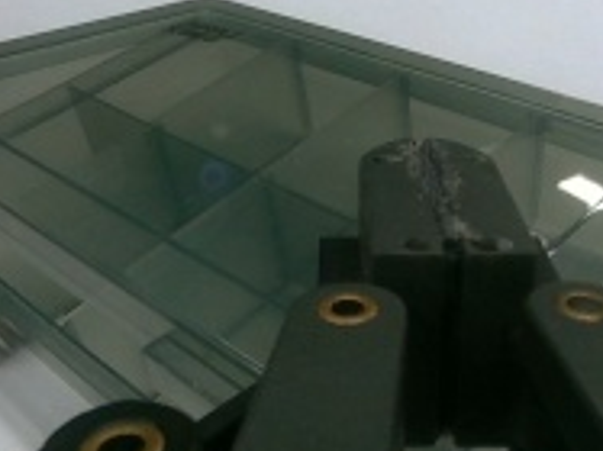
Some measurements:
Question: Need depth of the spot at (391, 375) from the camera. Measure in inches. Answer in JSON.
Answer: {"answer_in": 2.6}

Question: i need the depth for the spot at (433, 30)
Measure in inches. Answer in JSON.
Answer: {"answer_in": 13.1}

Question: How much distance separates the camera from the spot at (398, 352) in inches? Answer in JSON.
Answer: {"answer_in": 2.7}

